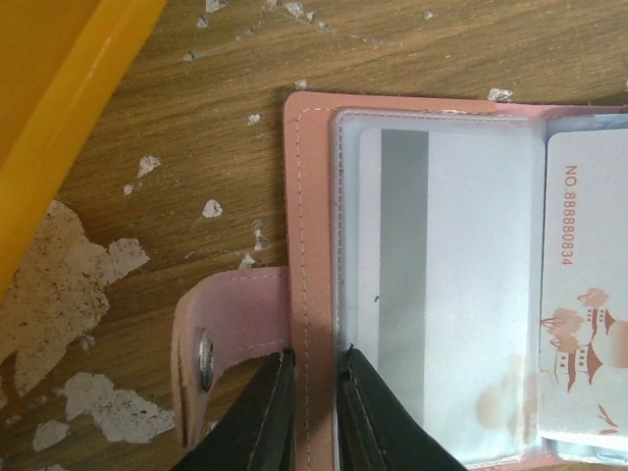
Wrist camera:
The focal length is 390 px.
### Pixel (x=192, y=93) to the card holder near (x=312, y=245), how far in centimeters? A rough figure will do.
5 centimeters

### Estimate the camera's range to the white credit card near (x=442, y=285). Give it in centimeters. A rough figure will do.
10 centimeters

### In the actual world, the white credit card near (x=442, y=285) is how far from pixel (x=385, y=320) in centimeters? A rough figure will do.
2 centimeters

